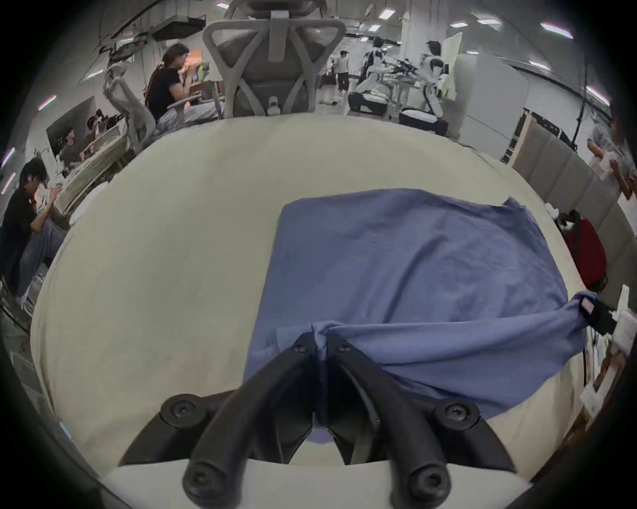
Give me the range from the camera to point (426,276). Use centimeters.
Roughly 19.1 cm.
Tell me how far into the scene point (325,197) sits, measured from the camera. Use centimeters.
Approximately 25.9 cm.
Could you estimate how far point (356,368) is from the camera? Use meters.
About 0.074 m from the camera.
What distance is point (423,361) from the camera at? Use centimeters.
I'd estimate 12.3 cm.
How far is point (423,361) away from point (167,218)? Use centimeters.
roughly 38.9 cm
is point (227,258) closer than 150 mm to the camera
No.
